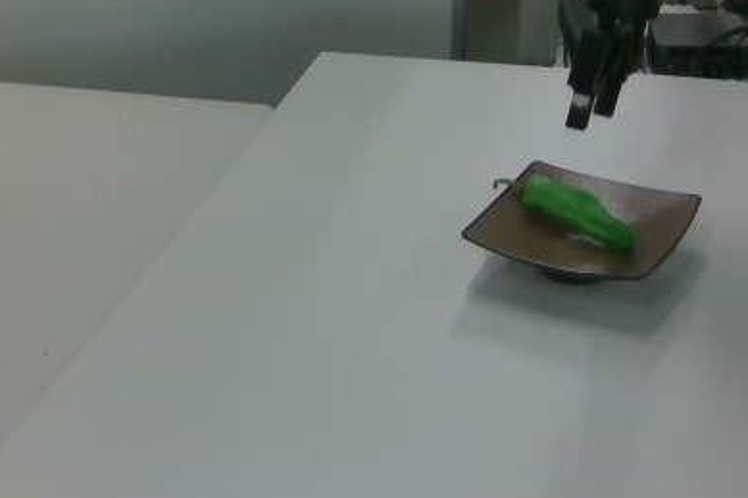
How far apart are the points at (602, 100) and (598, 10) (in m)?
0.130
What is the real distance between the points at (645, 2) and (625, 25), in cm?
3.8
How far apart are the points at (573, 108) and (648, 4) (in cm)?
12.1
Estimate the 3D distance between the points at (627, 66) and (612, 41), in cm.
7.5
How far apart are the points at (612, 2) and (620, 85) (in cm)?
12.4
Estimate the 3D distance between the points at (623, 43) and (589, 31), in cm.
5.4
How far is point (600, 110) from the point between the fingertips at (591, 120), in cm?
4.4
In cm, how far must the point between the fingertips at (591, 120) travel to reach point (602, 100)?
4.6
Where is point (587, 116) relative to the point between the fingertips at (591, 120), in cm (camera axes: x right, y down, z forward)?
-1.8, 0.6, -4.9
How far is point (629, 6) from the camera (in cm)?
117.2
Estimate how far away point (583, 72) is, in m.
1.205
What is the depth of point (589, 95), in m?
1.201
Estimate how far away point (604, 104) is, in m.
1.293
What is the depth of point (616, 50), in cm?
120.0
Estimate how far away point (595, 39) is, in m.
1.167
